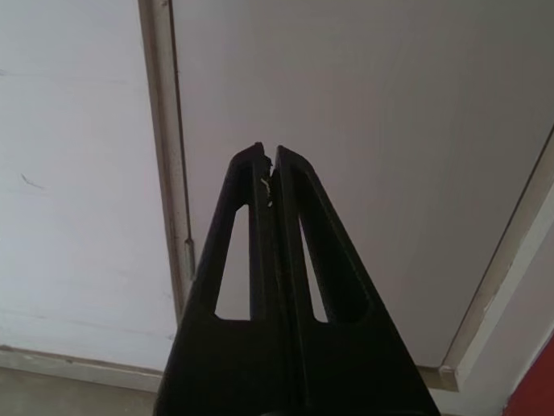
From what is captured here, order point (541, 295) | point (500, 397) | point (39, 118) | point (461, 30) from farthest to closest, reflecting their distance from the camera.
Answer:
point (500, 397) > point (541, 295) > point (39, 118) > point (461, 30)

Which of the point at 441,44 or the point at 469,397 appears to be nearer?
the point at 441,44

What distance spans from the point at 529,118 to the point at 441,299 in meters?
0.379

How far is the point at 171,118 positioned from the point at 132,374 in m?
0.674

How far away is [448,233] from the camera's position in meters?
0.860

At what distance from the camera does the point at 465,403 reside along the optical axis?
1.110 m

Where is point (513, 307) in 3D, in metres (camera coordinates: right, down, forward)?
(0.379, 0.160, 0.903)

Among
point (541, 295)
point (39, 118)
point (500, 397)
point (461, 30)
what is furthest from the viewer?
point (500, 397)

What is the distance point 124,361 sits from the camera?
1.162 m

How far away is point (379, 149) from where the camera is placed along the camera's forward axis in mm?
766

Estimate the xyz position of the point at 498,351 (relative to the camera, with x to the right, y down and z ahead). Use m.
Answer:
(0.386, 0.251, 0.982)

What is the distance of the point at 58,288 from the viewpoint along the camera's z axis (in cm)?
100.5

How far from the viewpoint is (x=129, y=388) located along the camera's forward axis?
1.202 m

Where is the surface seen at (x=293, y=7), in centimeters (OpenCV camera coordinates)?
(1.8, -24.6, 63.9)

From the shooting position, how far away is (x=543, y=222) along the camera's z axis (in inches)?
31.34

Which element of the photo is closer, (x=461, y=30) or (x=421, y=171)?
(x=461, y=30)

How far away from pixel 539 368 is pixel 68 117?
2.889 feet

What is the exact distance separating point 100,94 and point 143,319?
516 mm

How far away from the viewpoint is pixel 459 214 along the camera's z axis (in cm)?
83.3

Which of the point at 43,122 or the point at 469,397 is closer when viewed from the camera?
the point at 43,122

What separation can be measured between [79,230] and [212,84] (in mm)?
376

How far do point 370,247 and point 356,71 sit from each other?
0.324 metres

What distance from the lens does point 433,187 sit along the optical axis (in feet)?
2.630
